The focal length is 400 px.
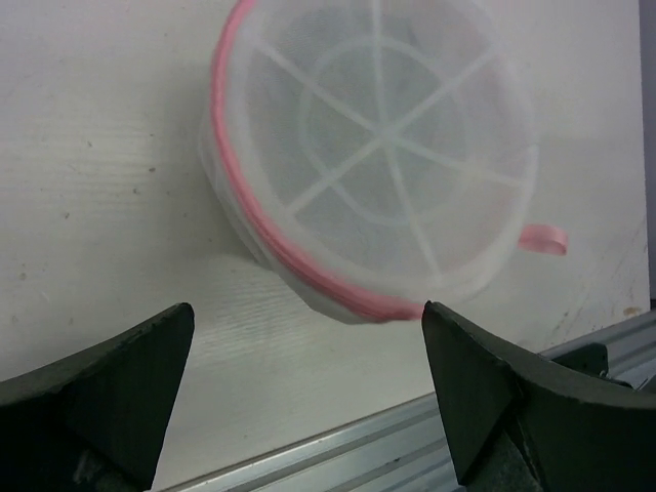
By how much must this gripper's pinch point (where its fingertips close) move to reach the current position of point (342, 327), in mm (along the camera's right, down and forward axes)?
(14, 34, 150)

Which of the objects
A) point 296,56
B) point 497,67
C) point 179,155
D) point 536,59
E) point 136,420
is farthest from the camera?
point 536,59

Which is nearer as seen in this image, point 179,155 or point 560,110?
point 179,155

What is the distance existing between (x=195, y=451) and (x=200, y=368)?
51mm

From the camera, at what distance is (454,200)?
193mm

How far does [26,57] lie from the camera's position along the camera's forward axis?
0.20 meters

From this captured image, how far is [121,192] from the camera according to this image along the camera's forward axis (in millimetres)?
225

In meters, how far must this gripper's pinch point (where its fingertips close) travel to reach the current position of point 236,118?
0.08

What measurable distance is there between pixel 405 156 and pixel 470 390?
0.393ft

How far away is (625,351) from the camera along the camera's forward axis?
497 millimetres

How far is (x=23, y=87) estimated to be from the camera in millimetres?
203

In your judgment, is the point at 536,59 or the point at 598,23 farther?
the point at 598,23

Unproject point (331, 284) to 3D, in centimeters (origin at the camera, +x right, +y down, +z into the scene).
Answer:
(-0.1, 1.3, 15.2)

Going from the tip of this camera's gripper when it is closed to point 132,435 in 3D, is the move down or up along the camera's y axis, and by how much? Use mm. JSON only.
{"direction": "down", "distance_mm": 23}

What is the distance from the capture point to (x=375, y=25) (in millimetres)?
187

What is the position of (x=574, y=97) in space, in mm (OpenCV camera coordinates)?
(275, -174, 454)

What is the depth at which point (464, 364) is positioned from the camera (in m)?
0.11

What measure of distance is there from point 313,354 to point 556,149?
0.35 meters

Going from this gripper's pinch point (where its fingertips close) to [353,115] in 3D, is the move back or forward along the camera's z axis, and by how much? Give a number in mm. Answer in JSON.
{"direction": "forward", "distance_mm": 36}

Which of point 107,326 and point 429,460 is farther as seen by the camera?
point 429,460

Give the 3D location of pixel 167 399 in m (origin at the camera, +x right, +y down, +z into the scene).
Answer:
(-0.052, 0.047, 0.124)

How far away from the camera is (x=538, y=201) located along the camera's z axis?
1.368 feet

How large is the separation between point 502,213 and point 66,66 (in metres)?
0.24

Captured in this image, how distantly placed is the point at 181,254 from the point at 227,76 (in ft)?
0.41

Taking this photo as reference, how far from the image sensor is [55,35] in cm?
21.0

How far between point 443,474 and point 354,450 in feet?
0.33

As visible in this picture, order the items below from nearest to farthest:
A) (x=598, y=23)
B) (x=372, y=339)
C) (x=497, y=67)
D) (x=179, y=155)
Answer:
1. (x=497, y=67)
2. (x=179, y=155)
3. (x=372, y=339)
4. (x=598, y=23)
